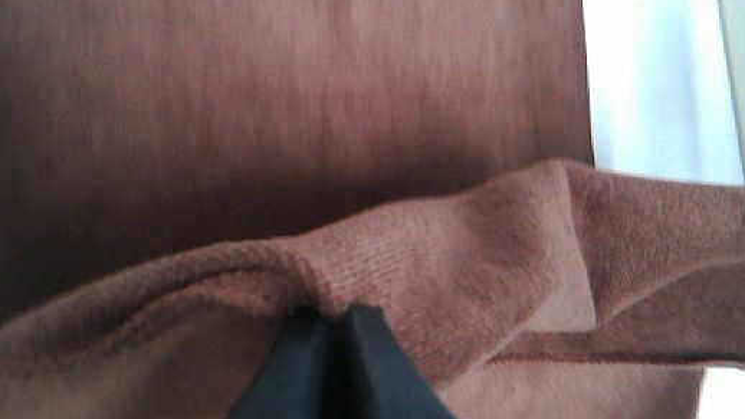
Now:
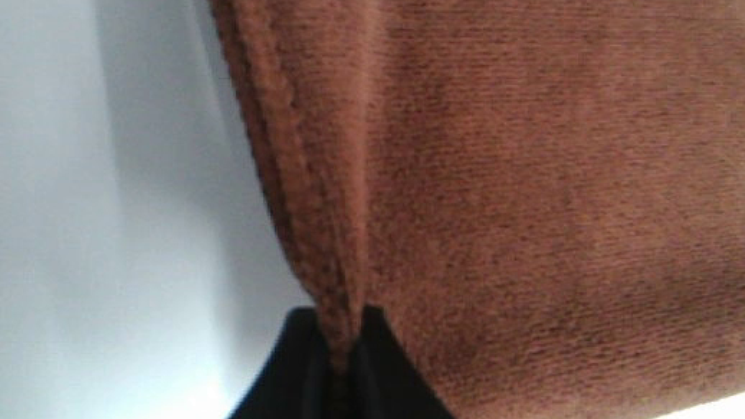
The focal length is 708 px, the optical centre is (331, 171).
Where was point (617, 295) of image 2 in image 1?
out of view
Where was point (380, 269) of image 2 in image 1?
out of view
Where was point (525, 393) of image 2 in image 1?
out of view
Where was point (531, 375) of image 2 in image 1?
out of view
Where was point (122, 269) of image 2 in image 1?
out of view
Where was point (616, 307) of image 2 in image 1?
out of view
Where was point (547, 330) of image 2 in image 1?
out of view
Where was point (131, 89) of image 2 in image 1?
out of view
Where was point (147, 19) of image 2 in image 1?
out of view
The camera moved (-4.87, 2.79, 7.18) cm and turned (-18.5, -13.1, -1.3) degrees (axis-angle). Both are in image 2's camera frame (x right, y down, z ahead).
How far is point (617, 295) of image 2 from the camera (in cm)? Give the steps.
Match in image 1: out of view, so can't triangulate
Depth by eye ≈ 16.8 cm
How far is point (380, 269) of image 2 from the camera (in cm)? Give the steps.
Match in image 1: out of view, so can't triangulate
Depth by eye ≈ 14.4 cm
